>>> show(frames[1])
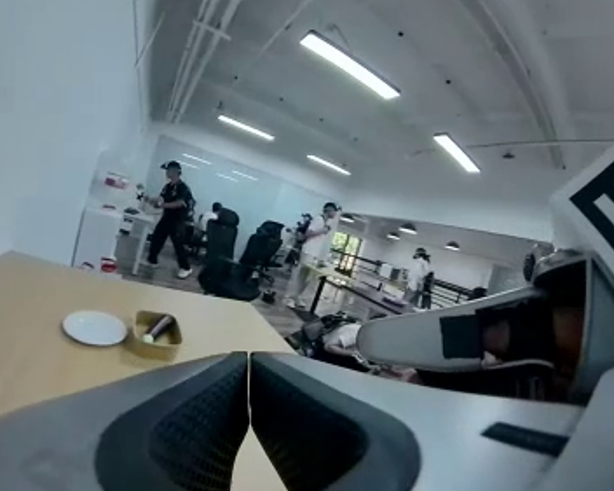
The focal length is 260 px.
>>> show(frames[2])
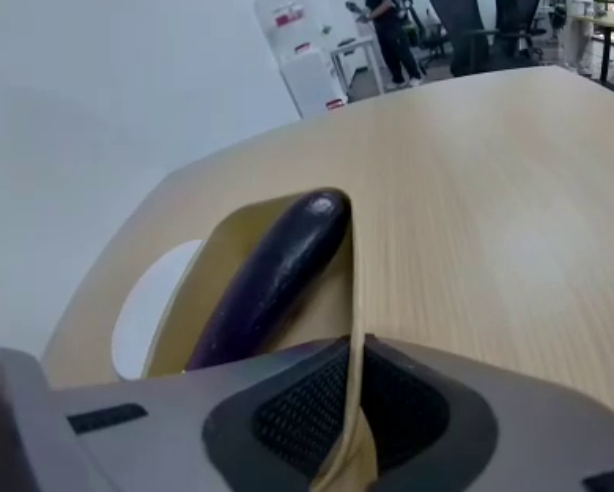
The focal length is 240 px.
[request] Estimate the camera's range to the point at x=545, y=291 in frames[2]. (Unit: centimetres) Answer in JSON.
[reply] {"estimate_cm": 9}
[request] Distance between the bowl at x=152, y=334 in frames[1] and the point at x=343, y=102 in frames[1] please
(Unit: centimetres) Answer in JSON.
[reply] {"estimate_cm": 463}
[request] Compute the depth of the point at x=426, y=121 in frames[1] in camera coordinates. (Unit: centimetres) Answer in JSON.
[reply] {"estimate_cm": 409}
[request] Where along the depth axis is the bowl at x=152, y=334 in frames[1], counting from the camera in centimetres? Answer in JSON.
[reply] {"estimate_cm": 52}
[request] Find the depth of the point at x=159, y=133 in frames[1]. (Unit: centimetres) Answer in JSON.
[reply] {"estimate_cm": 394}
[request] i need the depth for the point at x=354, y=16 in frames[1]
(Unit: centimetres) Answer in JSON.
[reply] {"estimate_cm": 231}
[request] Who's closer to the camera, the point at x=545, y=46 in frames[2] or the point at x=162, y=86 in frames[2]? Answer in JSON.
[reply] {"estimate": "point at x=162, y=86 in frames[2]"}
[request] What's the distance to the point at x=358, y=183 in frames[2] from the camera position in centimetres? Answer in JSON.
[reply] {"estimate_cm": 22}
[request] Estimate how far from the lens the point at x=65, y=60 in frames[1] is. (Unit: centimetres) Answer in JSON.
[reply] {"estimate_cm": 53}
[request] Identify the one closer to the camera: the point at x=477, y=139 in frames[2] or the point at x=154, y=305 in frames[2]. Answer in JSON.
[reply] {"estimate": "point at x=477, y=139 in frames[2]"}
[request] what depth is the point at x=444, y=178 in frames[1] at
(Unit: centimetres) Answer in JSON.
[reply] {"estimate_cm": 527}
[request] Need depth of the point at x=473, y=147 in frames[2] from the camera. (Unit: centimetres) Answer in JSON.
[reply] {"estimate_cm": 18}
